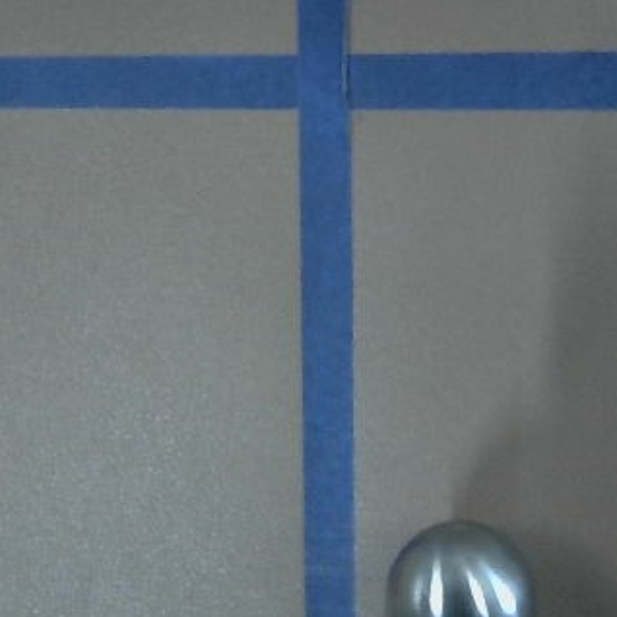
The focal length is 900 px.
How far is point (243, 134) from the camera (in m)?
0.168
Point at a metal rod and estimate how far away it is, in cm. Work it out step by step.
Pixel: (462, 600)
Edge pixels: (387, 589), (530, 589)
Apparent size = 530 - 387 = 143 px
True size ≈ 2.4 cm
Distance from the camera = focal length · true size / apparent size = 900 · 2.4 / 143 = 15.1 cm
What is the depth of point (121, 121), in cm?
17.2
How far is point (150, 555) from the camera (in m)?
0.182
